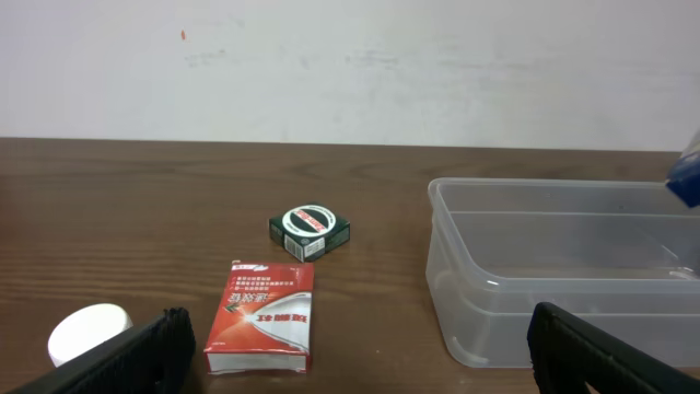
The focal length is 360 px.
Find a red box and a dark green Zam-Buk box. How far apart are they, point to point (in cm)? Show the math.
Red box: at (260, 327), depth ≈ 25.5 cm
Dark green Zam-Buk box: at (310, 230), depth ≈ 36.3 cm
Gap in the image plane ≈ 6.5 cm
Depth gap = 36.3 − 25.5 = 10.8 cm
Distance = √(gap in the image plane² + depth gap²) = √(6.5² + 10.8²) = 12.6 cm
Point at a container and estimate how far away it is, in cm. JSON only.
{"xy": [582, 245], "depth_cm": 34.7}
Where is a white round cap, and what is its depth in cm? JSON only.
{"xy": [101, 321], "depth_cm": 16.4}
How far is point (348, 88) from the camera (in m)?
0.572
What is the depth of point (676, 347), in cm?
25.3
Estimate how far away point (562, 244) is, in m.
0.346
